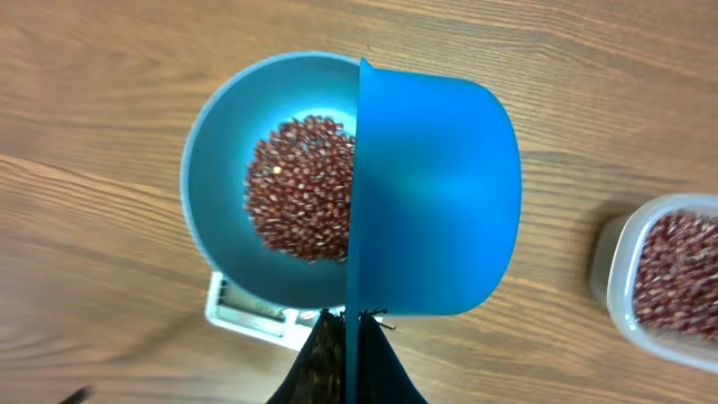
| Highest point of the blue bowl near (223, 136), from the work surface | 101 mm |
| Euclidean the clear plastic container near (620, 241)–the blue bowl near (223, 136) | 296 mm |
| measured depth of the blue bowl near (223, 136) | 263 mm |
